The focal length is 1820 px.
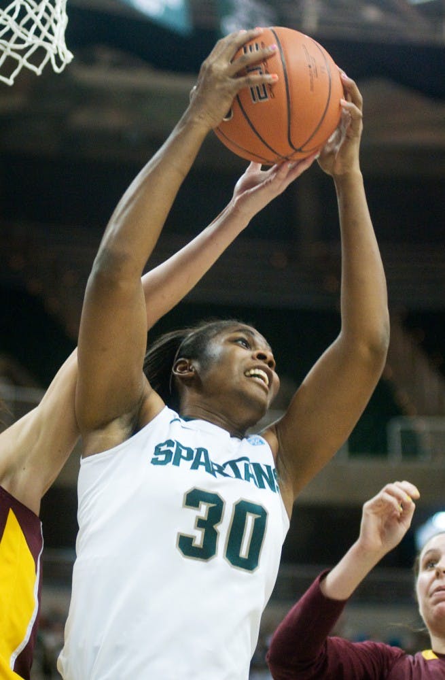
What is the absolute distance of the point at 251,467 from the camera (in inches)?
191

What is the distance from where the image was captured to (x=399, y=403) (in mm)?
34531

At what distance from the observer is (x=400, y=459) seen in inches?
1162

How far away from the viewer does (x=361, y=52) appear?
75.6ft

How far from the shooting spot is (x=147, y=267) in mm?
32719

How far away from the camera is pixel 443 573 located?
6230mm

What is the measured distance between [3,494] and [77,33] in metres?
17.5

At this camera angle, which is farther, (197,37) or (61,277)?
(61,277)

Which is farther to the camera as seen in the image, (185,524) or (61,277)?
(61,277)

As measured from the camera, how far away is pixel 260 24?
23.2m

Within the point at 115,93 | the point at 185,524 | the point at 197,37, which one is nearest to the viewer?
the point at 185,524

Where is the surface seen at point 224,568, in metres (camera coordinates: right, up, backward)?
(0.00, -0.56, -4.45)

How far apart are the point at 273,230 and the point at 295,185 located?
2735 mm

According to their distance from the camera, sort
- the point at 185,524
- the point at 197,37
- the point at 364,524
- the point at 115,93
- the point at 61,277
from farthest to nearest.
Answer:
1. the point at 61,277
2. the point at 115,93
3. the point at 197,37
4. the point at 364,524
5. the point at 185,524

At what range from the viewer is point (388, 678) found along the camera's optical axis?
236 inches

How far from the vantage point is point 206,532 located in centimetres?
448

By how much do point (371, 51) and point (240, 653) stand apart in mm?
18850

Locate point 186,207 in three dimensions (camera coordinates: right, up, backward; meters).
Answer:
(-0.70, 2.56, -35.31)

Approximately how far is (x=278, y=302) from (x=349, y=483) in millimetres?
7569

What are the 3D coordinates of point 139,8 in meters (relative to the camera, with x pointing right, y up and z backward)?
(-0.94, 3.76, -20.64)

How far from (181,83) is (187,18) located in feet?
24.9

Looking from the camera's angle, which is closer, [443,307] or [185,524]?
[185,524]

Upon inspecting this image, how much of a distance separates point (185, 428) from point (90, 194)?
99.3 ft
